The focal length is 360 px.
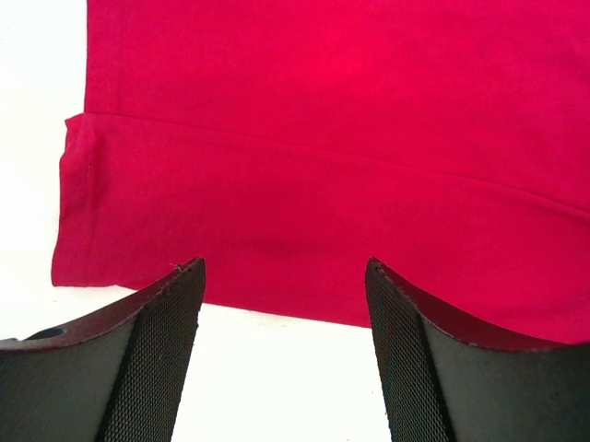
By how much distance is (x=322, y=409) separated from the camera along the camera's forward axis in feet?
0.836

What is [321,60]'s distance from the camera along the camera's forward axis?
237 mm

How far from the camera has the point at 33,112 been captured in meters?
0.237

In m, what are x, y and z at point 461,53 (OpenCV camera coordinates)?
(0.106, -0.113, 0.236)

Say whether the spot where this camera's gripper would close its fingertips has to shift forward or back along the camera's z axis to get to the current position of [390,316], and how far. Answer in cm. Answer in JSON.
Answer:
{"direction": "back", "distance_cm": 3.7}

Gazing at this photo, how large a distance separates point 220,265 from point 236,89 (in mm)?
118

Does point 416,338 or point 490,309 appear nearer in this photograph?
point 416,338

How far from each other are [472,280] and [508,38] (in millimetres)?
163

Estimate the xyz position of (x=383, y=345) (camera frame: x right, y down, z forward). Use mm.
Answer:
(27, 40, 119)

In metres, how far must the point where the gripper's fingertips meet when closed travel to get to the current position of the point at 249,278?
0.102

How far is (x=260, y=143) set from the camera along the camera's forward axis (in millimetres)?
240

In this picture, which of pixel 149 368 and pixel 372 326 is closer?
pixel 149 368

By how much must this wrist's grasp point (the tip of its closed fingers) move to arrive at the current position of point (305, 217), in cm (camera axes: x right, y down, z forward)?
(1.1, -2.9, 9.5)

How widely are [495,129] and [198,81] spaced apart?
201 mm

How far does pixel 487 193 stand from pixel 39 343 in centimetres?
25.2

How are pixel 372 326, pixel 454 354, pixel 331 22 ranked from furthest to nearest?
pixel 331 22
pixel 372 326
pixel 454 354

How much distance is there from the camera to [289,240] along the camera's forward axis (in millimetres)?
244

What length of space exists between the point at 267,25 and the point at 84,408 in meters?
0.236

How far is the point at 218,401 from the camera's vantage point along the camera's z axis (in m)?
0.254

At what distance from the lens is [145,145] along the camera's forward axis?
239 mm

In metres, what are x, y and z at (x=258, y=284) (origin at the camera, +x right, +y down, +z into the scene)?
(-0.029, 0.042, 0.246)

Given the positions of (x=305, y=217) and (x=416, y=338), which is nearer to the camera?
(x=416, y=338)

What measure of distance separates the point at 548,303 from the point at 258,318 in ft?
0.655

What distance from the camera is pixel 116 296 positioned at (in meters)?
0.248

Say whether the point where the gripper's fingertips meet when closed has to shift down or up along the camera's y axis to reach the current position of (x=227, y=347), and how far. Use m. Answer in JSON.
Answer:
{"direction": "down", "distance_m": 0.062}

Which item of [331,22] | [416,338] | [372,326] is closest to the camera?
[416,338]

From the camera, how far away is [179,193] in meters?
0.241
